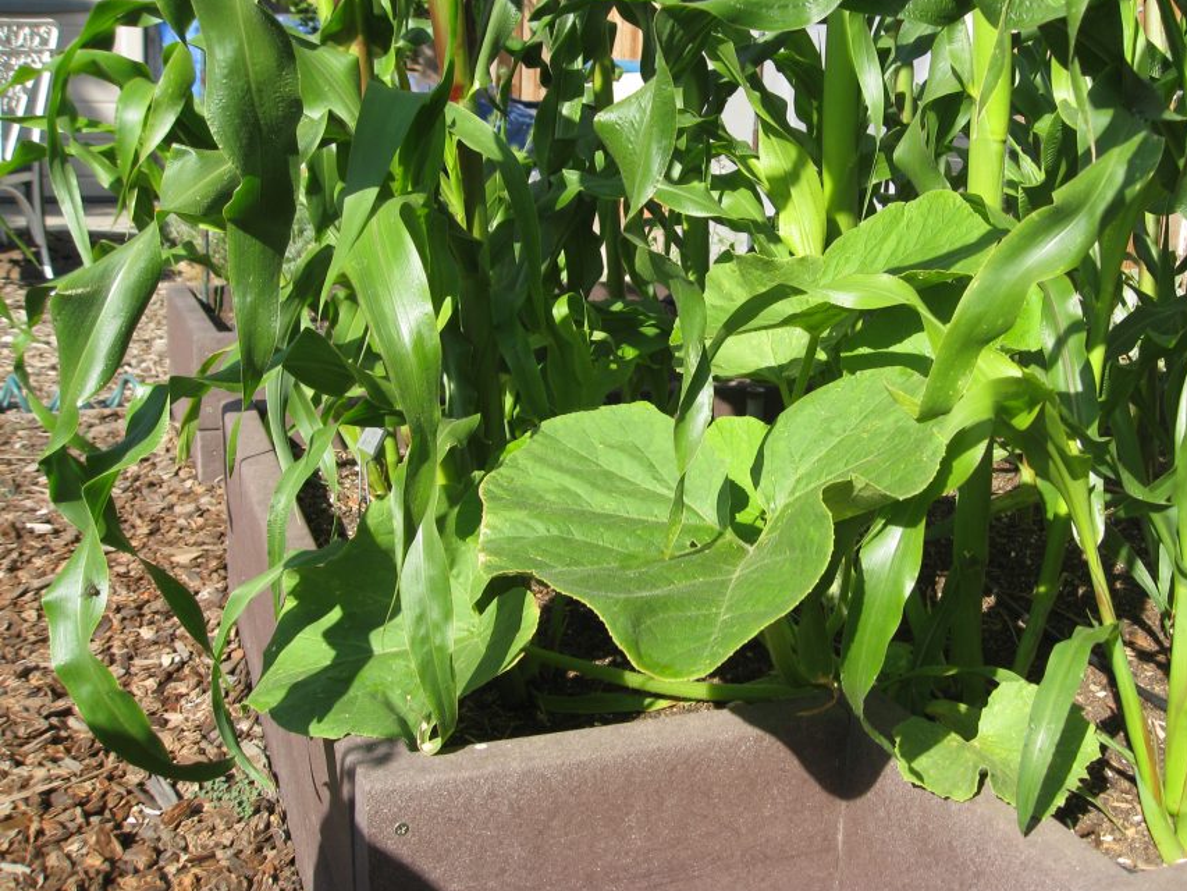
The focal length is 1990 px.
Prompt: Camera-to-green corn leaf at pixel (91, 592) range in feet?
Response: 4.2 ft

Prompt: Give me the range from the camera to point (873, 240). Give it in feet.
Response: 4.6 ft

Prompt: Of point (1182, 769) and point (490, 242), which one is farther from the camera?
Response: point (490, 242)

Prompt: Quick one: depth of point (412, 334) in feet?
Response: 4.1 ft

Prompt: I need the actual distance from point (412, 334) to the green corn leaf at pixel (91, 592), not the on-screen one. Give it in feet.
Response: 0.9 ft

